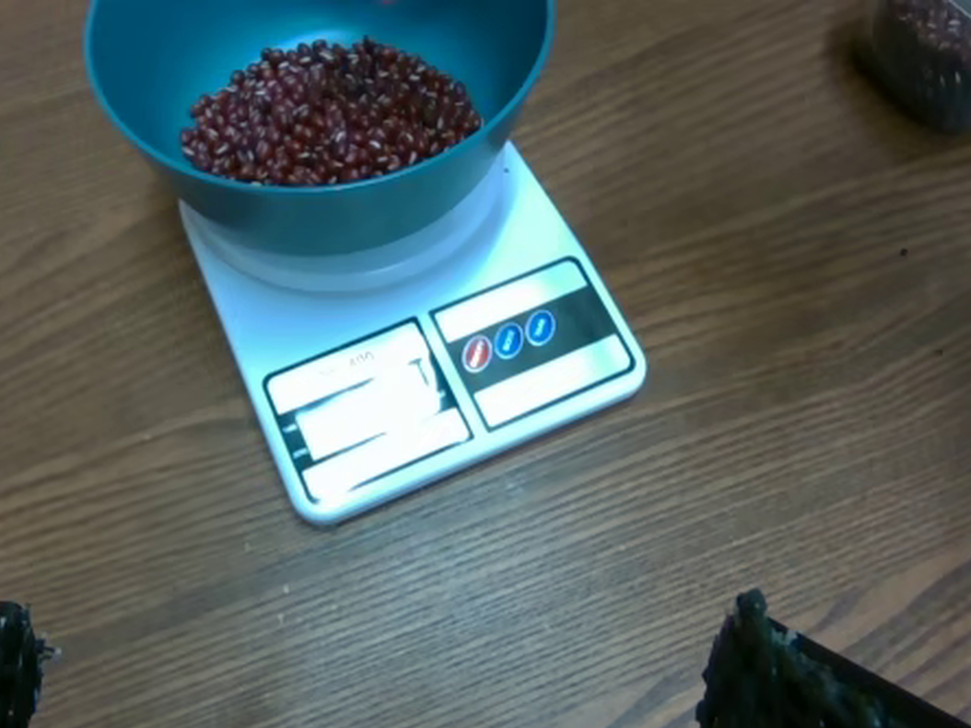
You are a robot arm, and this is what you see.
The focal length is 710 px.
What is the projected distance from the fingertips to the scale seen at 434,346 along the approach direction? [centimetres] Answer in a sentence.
The fingertips would draw level with the scale seen at 434,346 after a forward move of 19.7 cm.
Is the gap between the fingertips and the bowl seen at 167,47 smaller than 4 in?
no
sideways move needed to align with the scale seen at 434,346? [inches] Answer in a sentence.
The lateral offset of the scale seen at 434,346 from the gripper fingertips is 0.8 in to the right.
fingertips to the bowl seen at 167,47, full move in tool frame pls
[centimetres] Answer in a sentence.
In the tool frame, the offset from the fingertips to the bowl seen at 167,47 is 9.0 cm to the left, 7.3 cm up and 25.1 cm forward.
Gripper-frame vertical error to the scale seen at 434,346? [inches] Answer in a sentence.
The gripper's vertical error to the scale seen at 434,346, expressed in its own frame, is 1.4 in down.
